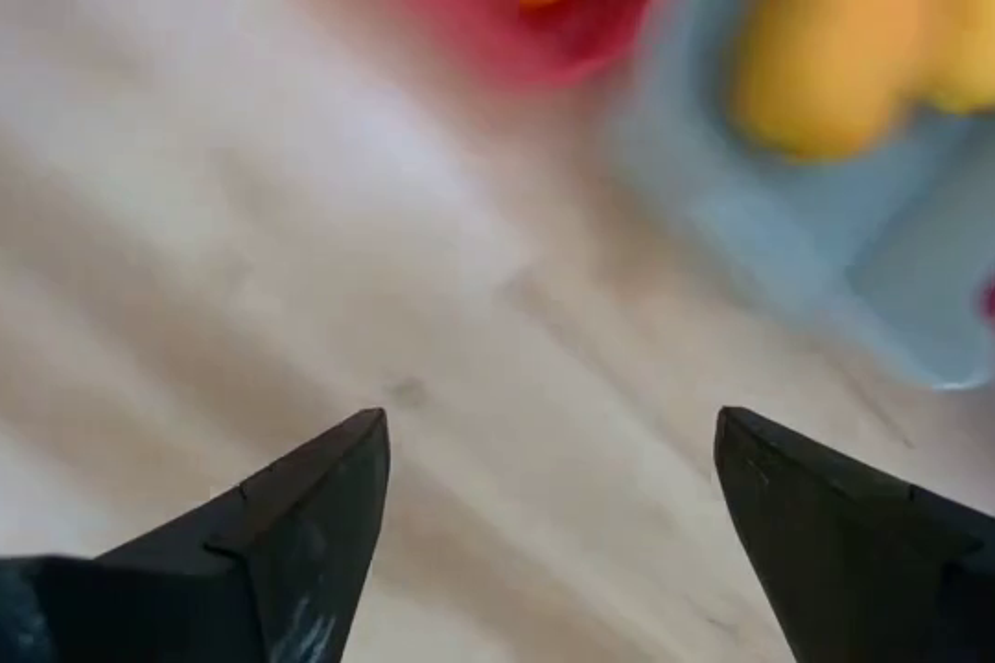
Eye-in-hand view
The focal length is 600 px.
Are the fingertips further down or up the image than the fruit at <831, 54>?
The fingertips are further down in the image.

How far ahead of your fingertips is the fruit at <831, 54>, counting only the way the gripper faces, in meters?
0.101 m from the fingertips.

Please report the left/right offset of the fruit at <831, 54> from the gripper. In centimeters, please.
About 8.9 cm right.

